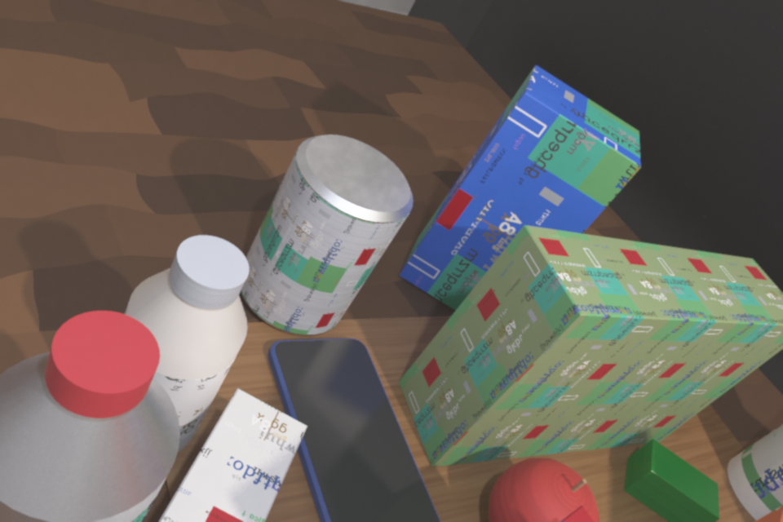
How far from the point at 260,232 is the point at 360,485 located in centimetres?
15.9

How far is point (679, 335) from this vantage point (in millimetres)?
381

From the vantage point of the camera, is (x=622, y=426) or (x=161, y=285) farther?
(x=622, y=426)

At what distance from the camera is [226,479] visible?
29.1cm

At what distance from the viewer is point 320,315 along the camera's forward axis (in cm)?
41.9

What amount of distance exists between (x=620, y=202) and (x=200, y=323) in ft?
2.41

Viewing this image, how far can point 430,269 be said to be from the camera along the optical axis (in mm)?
512

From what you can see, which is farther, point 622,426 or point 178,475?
point 622,426

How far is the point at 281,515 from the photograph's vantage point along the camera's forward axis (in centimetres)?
34.3

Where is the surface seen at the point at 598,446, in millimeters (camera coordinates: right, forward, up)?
(148, 486, -133)

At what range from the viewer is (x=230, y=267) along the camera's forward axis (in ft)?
0.92

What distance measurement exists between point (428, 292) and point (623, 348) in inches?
7.26

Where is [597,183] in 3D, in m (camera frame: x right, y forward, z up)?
(0.133, 0.440, 0.050)

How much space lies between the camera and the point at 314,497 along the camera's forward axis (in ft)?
1.17

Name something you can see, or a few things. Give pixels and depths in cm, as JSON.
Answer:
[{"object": "box", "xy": [524, 182], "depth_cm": 45.3}, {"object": "block", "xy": [671, 485], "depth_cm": 45.6}]

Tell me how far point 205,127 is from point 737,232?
1.999 feet

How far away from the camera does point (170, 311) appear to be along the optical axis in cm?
27.7
